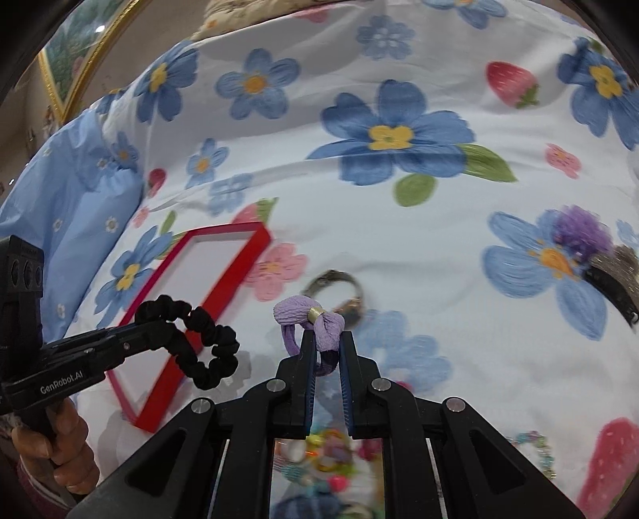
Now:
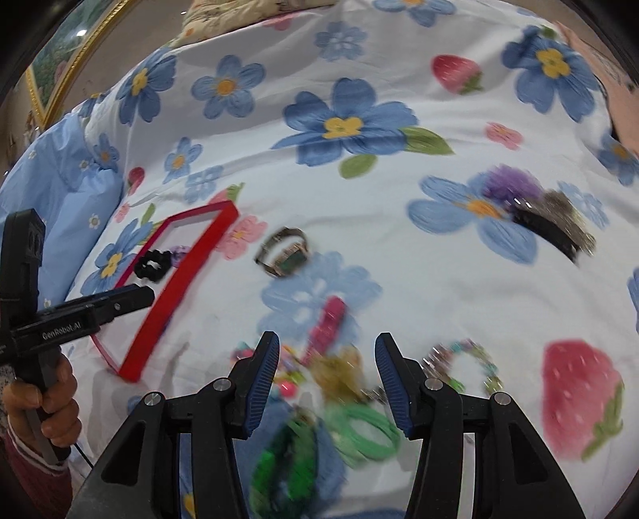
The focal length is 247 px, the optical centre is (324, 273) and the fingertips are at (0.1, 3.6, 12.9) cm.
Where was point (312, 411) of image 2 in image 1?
[366, 507]
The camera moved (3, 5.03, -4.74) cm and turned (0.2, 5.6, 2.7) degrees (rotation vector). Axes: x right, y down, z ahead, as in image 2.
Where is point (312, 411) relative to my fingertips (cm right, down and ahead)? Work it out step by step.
Same point in image 1: (366, 507)
Lens distortion: too large to triangulate
Estimated depth ≈ 14.9 cm
Right of the camera ≈ -0.8 cm
Down from the camera ≈ 9.4 cm
Offset = (right, down, depth) - fingertips = (-0.8, 9.4, 14.9) - (0.1, 3.6, 12.9) = (-0.9, 5.8, 2.0) cm
Between the fingers? no
